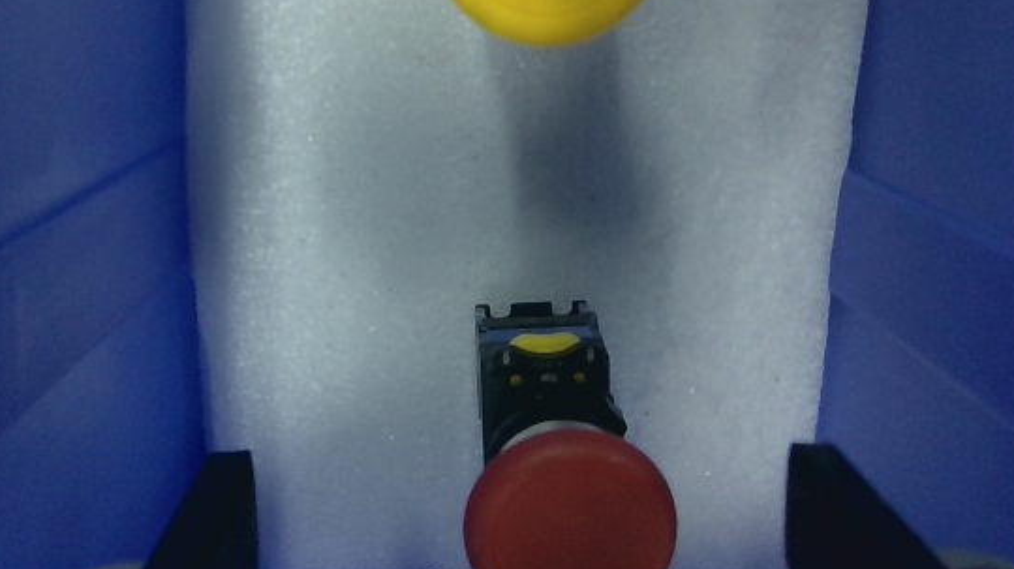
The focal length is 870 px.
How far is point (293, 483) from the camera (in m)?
0.235
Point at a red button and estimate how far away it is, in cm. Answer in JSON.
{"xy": [573, 507], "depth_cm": 15.3}
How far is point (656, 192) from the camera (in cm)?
22.2
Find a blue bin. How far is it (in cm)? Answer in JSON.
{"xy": [21, 408], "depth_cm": 14.9}
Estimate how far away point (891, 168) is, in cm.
20.4
